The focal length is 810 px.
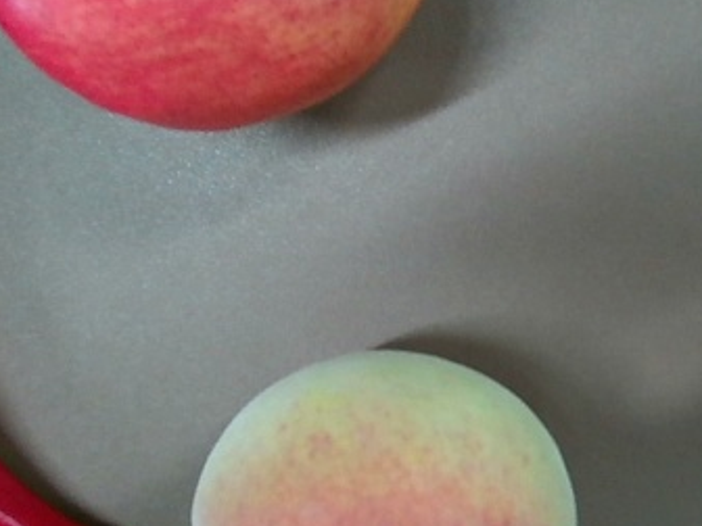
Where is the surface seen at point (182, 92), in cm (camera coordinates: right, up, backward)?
(-2.6, 2.7, -13.7)

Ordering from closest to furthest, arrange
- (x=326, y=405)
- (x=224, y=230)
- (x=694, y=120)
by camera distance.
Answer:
(x=326, y=405) < (x=694, y=120) < (x=224, y=230)

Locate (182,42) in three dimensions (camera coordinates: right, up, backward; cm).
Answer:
(-2.5, 3.3, -12.8)

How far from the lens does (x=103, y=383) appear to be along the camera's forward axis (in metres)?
0.21

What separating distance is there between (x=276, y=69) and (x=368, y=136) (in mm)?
54

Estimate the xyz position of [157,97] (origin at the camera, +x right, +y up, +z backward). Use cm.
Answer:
(-3.0, 2.7, -13.9)

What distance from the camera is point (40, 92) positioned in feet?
0.67

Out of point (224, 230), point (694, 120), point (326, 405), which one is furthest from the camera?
point (224, 230)

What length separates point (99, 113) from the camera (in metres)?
0.20

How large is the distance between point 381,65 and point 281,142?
0.03 metres

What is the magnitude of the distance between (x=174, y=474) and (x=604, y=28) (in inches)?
5.86

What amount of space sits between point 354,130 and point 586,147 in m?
0.05

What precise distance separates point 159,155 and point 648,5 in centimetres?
11.5

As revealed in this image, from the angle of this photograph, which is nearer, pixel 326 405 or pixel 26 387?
pixel 326 405

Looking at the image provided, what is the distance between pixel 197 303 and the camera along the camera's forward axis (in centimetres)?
20.2

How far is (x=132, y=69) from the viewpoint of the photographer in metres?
0.13

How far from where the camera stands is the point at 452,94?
182 millimetres

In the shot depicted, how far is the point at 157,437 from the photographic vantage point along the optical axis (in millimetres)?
209

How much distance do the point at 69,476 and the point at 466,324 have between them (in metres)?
0.11

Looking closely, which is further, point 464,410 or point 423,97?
point 423,97

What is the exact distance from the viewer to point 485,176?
0.18 meters

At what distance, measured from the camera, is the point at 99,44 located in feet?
0.43
